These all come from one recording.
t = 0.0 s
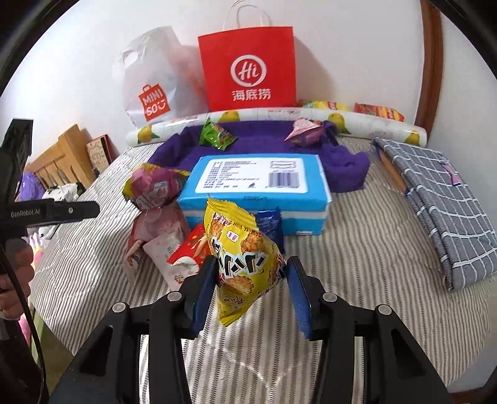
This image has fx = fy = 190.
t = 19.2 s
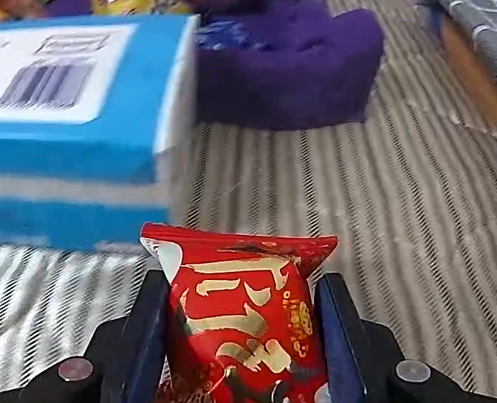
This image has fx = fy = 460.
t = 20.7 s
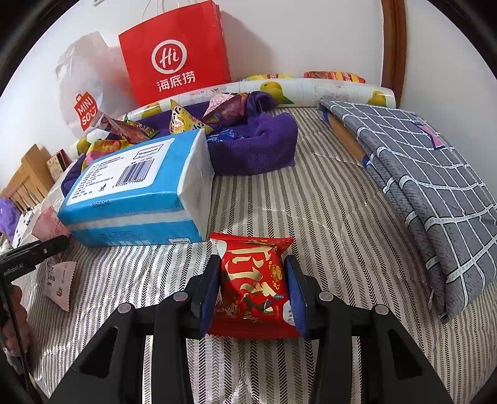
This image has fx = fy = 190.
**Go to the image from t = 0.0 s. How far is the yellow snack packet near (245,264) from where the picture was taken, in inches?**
3.5 inches

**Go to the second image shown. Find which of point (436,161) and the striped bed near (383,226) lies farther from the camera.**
Point (436,161)

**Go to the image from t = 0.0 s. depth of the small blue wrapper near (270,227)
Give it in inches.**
6.9 inches

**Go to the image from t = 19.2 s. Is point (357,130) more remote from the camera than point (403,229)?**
Yes

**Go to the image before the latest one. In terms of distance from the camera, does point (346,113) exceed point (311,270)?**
Yes

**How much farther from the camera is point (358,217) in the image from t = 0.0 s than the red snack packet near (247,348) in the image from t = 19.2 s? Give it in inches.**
4.9 inches

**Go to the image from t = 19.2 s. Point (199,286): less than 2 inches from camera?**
No

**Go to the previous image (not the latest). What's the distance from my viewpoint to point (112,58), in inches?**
5.9 inches

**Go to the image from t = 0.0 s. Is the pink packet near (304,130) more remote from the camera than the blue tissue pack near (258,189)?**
Yes

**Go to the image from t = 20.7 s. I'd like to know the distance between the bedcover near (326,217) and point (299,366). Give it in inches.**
4.5 inches

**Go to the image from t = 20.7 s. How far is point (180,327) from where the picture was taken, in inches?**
2.4 inches

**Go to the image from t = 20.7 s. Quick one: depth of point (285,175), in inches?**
7.6 inches

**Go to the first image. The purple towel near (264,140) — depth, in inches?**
15.3 inches

